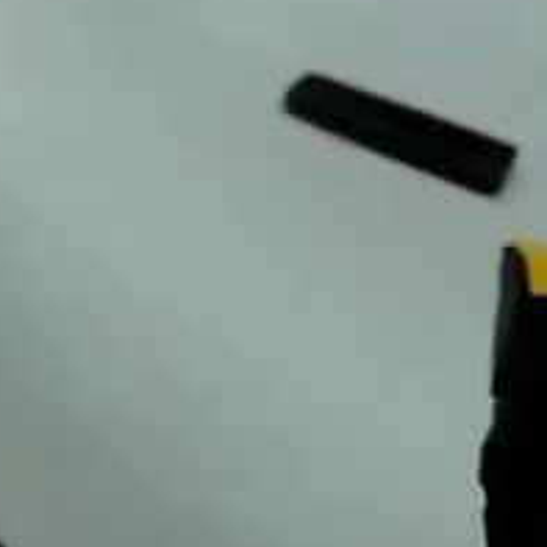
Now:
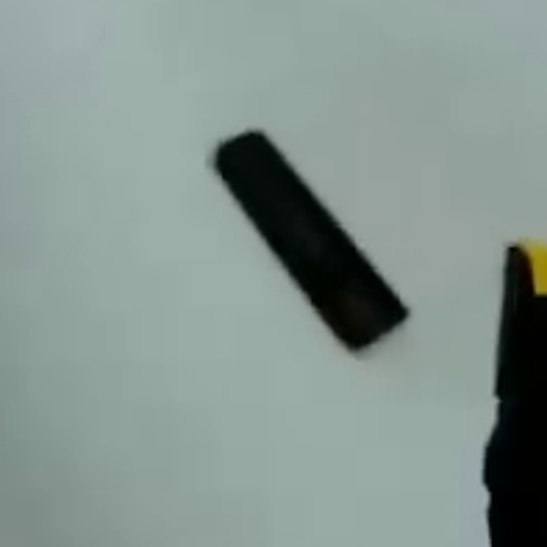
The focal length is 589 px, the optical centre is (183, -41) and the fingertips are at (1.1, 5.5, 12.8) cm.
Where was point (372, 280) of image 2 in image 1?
[475, 140]
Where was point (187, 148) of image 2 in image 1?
[250, 106]
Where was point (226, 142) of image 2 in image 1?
[289, 90]
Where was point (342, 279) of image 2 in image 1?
[449, 149]
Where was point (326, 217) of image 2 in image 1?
[409, 112]
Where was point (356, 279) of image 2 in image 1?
[461, 145]
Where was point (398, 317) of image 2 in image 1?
[511, 156]
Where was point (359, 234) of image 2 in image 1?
[445, 113]
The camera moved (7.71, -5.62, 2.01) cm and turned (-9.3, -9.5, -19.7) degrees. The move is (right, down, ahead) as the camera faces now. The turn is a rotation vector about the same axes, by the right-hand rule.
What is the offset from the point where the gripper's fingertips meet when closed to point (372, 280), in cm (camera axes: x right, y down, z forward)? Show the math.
Same point in image 1: (475, 140)
Lens distortion: significant, but it mostly cancels in the depth
With the camera's turn undone = (475, 140) rotated by (9.3, 9.5, 19.7) degrees = (519, 159)
Shift in x = 519 − 372 = 147 px
Pixels from centre = 519 − 183 = 336 px
Depth = (focal length × move right − pixels from centre × move ahead) / shift = (589 × 7.71 − 336 × 2.01) / 147 = (4541.19 − 675.36) / 147 = 3865.83 / 147 = 26.3 cm
Right of the camera ≈ 9.9 cm
Down from the camera ≈ 16.7 cm
From the fingertips = (right, down, depth) − fingertips = (9.9, 16.7, 26.3) − (1.1, 5.5, 12.8) = (8.8, 11.2, 13.5) cm
Between the fingers? no
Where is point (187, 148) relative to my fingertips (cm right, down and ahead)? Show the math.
Same point in image 1: (250, 106)
Lens distortion: small
With the camera's turn undone = (250, 106) rotated by (9.3, 9.5, 19.7) degrees = (309, 42)
Shift in x = 309 − 187 = 122 px
Pixels from centre = 309 − 183 = 126 px
Depth = (focal length × move right − pixels from centre × move ahead) / shift = (589 × 7.71 − 126 × 2.01) / 122 = (4541.19 − 253.26) / 122 = 4287.93 / 122 = 35.1 cm
Right of the camera ≈ 0.3 cm
Down from the camera ≈ 11.7 cm
From the fingertips = (right, down, depth) − fingertips = (0.3, 11.7, 35.1) − (1.1, 5.5, 12.8) = (-0.8, 6.2, 22.3) cm
Between the fingers? no
